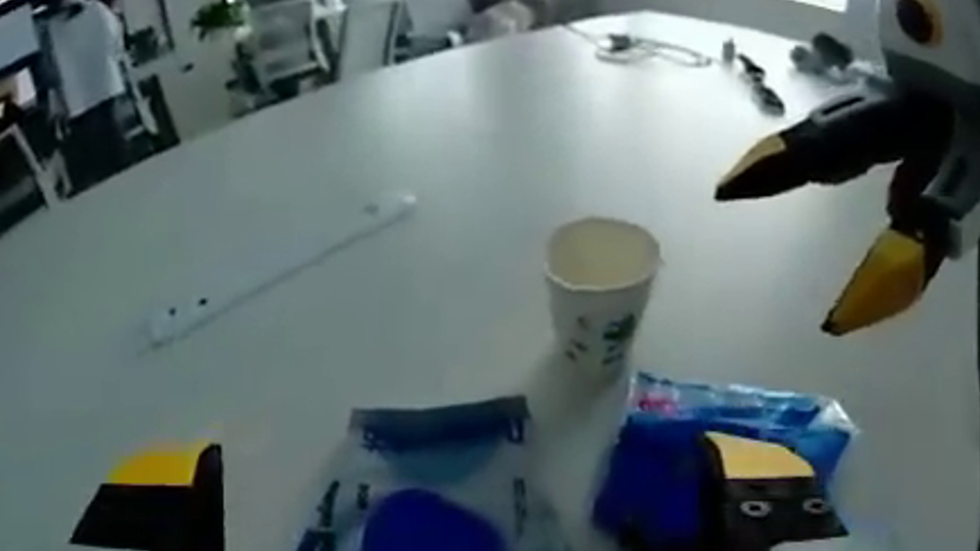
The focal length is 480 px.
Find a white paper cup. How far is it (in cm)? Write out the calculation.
Pixel: (601, 258)
Edges: (570, 361), (614, 219)
Span in the image = sqrt((614 - 570)**2 + (361 - 219)**2) = 149 px
Actual span ~ 9.1 cm
Depth = focal length * actual span / span in the image = 480 * 9.1 / 149 = 29.3 cm
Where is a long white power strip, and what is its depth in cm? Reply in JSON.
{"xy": [175, 319], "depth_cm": 38.1}
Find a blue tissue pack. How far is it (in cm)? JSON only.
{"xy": [651, 479], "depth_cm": 20.6}
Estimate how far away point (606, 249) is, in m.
0.288
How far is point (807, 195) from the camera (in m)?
0.427
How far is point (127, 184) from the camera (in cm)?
70.5
